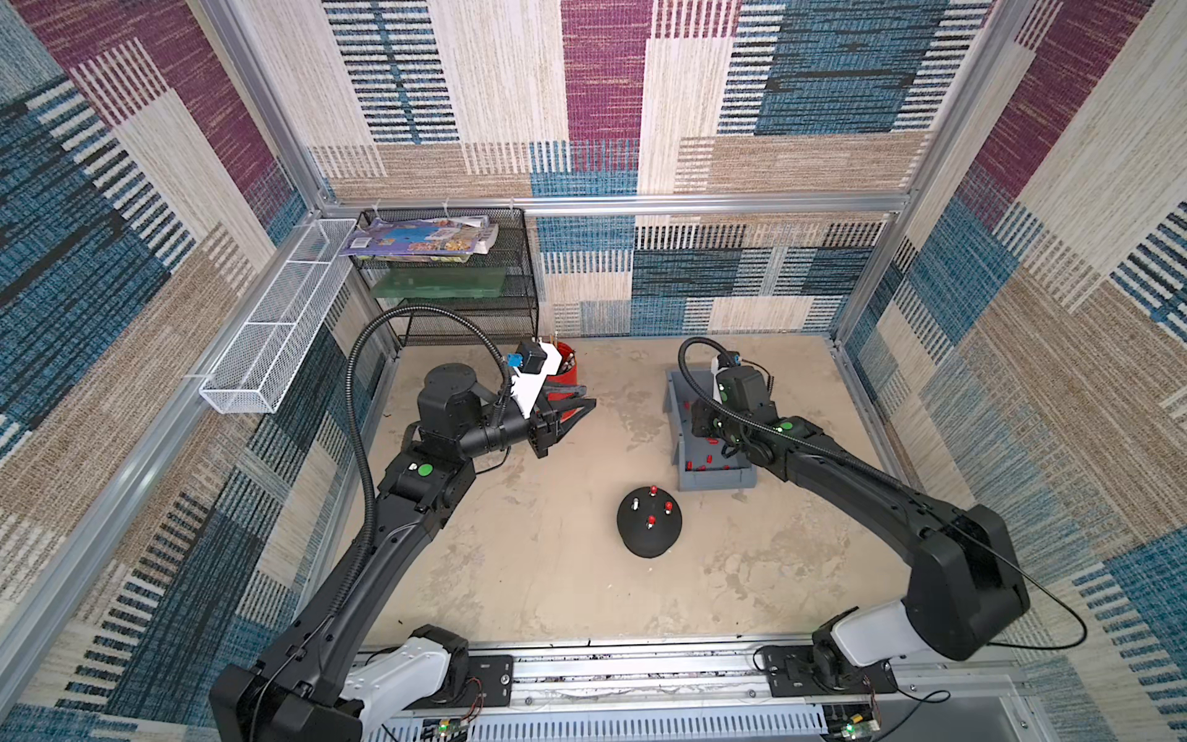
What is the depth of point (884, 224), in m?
1.025
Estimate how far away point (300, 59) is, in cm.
76.0
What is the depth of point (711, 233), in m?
1.044
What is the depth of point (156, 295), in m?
0.610
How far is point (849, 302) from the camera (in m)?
1.187
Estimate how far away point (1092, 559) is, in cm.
64.0
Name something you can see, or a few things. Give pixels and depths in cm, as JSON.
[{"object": "black wire shelf rack", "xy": [479, 301], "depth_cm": 117.7}, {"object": "colourful book on shelf", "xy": [446, 238], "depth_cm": 83.6}, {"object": "white wire mesh basket", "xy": [253, 371], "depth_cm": 71.8}, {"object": "black dome screw fixture", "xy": [650, 519], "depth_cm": 79.1}]
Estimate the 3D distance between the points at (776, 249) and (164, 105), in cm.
109.3
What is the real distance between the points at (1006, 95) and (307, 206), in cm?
124.4
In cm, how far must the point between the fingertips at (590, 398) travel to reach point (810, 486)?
30.5
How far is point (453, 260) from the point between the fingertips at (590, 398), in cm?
36.4
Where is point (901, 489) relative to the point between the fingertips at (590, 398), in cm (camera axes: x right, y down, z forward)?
33.7, 9.4, -15.2
